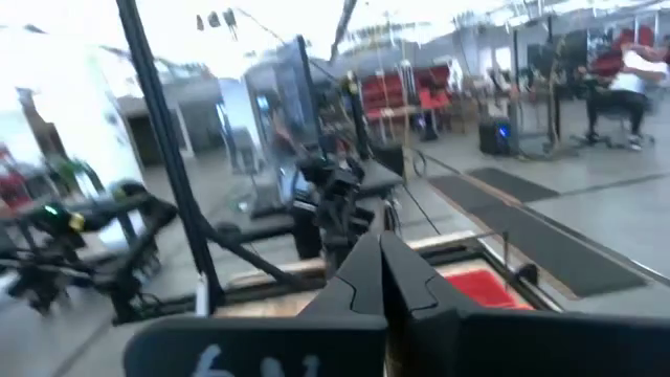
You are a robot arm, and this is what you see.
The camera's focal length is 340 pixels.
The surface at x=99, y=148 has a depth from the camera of 3.57m.
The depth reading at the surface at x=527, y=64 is 4.79m.
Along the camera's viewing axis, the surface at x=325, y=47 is 4.61m out.
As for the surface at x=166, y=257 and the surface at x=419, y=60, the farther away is the surface at x=419, y=60.
